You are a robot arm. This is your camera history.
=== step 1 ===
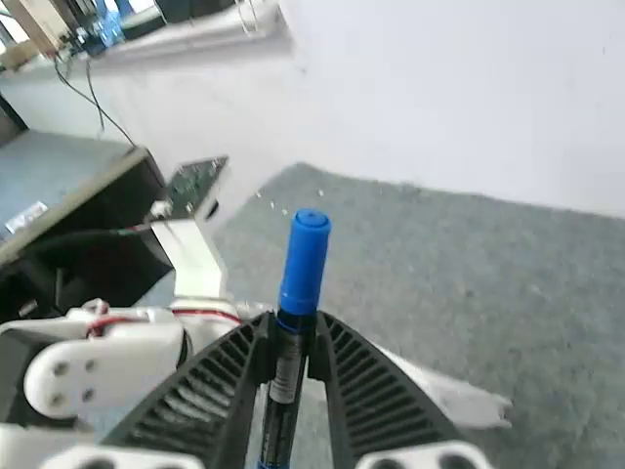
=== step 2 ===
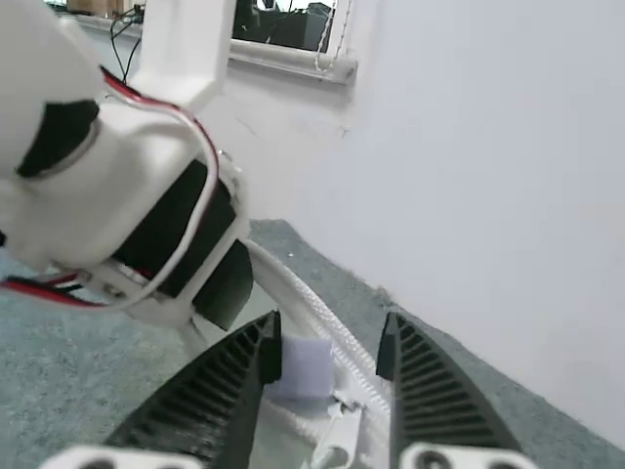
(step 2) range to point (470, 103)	497 mm
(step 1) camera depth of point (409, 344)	457 mm
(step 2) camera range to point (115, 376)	334 mm
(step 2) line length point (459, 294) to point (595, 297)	143 mm
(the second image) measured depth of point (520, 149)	458 mm
